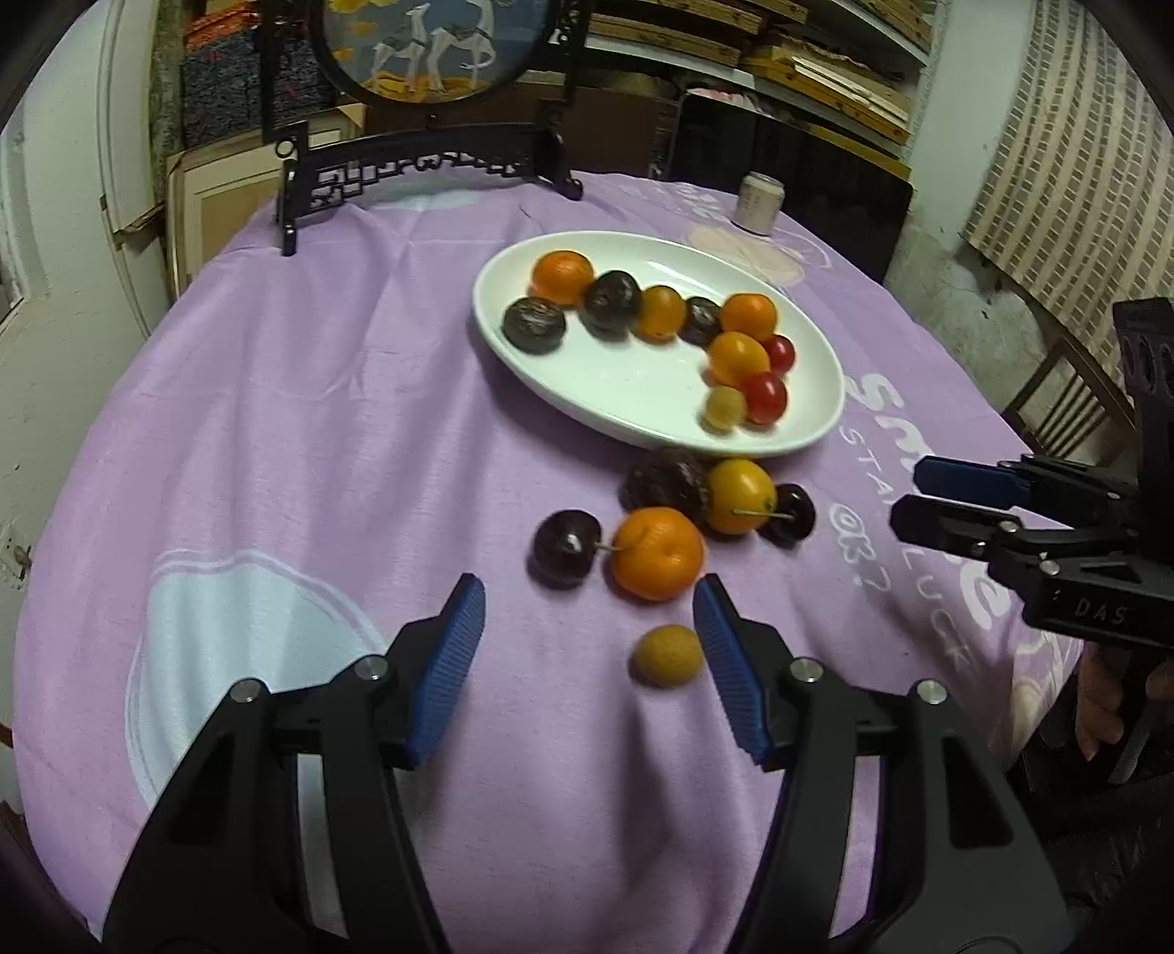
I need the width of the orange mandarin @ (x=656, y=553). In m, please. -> Probably around 0.038 m.
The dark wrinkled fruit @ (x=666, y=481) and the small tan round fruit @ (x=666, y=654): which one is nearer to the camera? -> The small tan round fruit, by the look of it.
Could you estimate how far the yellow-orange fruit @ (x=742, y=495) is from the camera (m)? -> Depth: 0.193 m.
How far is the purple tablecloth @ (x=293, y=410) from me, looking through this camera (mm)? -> Its depth is about 214 mm.
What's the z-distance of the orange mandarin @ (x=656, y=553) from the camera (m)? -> The depth is 0.168 m.
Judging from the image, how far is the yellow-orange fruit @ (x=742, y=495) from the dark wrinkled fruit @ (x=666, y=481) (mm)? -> That's roughly 36 mm.
